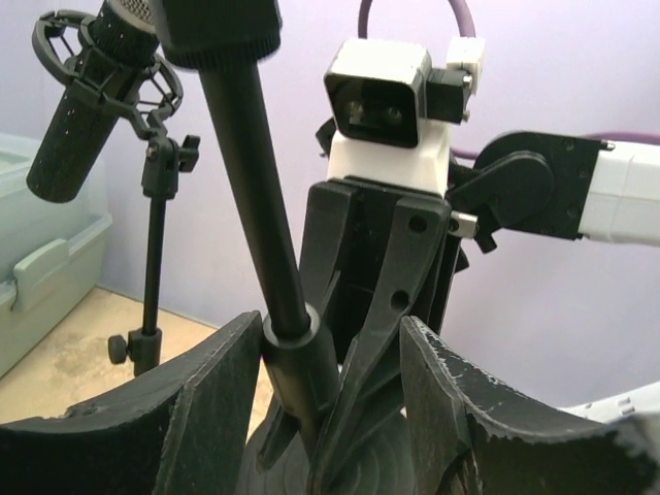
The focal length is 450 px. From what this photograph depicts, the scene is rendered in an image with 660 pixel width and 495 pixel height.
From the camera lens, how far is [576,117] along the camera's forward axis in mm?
502

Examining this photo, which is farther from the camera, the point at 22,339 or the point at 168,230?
the point at 168,230

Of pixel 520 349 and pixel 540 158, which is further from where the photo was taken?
pixel 520 349

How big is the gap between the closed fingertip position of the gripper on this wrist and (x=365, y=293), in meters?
0.061

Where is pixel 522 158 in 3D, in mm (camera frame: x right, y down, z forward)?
(104, -48, 235)

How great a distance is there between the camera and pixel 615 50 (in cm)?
47.2

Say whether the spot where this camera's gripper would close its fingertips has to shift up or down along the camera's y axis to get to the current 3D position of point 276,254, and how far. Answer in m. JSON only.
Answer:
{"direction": "up", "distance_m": 0.023}

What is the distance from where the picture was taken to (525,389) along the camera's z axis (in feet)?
2.014

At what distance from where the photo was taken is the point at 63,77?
0.938ft

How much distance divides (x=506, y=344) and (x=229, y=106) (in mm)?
604

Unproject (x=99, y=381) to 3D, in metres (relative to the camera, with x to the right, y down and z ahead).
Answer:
(-0.262, 0.153, 0.518)

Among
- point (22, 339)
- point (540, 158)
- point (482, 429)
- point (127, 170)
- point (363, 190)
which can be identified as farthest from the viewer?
point (127, 170)

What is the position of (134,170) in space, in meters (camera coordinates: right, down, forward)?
(-0.304, -0.120, 0.709)

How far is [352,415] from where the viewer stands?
17.5cm

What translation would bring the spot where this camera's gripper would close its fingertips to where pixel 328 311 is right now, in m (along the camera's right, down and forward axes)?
(-0.001, 0.003, 0.047)

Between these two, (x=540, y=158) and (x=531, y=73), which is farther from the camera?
(x=531, y=73)

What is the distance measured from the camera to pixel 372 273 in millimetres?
208

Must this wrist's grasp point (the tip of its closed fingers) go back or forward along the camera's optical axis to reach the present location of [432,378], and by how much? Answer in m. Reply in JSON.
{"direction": "back", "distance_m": 0.060}

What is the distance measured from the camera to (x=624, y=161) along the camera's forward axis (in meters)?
0.230

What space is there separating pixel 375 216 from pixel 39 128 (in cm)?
75.8

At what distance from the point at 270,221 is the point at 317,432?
102mm

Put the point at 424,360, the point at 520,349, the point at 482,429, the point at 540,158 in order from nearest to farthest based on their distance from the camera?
the point at 482,429 → the point at 424,360 → the point at 540,158 → the point at 520,349

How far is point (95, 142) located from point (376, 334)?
281mm

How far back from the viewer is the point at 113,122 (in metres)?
0.338

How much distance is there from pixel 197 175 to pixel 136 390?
24.74 inches

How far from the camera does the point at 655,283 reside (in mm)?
525
